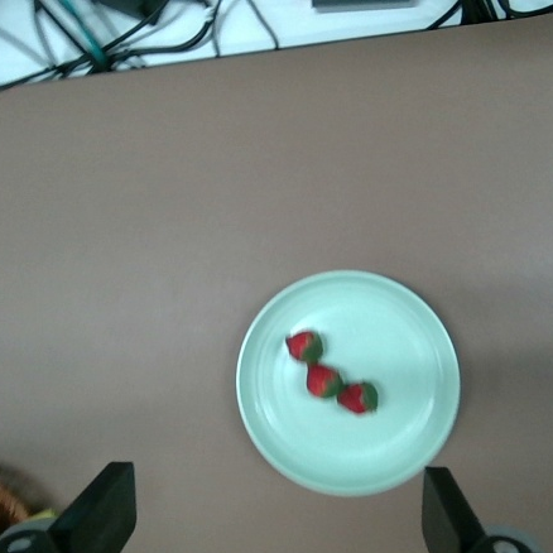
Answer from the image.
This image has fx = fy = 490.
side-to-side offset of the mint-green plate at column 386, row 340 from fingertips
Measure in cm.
8.0 centimetres right
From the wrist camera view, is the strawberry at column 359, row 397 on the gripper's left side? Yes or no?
No
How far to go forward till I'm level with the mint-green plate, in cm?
~29.2 centimetres
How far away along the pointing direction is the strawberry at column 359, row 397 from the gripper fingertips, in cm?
~26.6 centimetres
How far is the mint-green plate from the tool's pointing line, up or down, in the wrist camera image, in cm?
0.7 centimetres up
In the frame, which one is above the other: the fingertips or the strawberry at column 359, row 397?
The strawberry at column 359, row 397
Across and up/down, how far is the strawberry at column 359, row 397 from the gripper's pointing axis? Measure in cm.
5.3 centimetres right; 3.9 centimetres down
